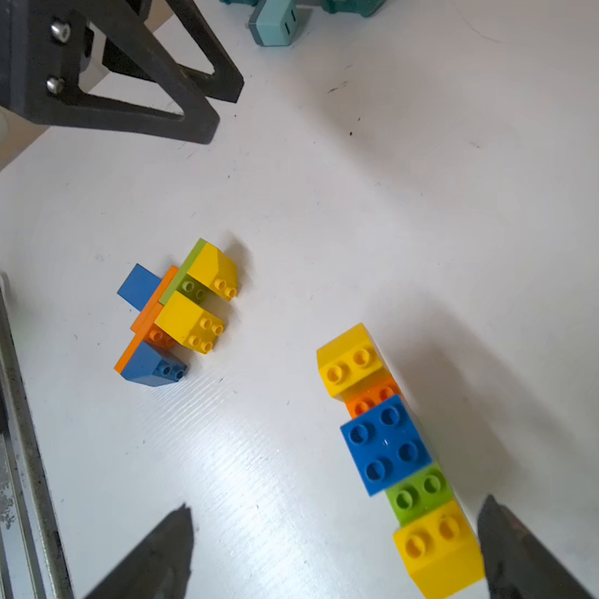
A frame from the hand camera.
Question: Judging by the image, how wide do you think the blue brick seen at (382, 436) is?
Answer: 3.2 centimetres

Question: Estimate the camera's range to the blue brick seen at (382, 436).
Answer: 17.0 centimetres

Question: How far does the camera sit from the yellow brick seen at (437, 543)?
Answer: 16.0 centimetres

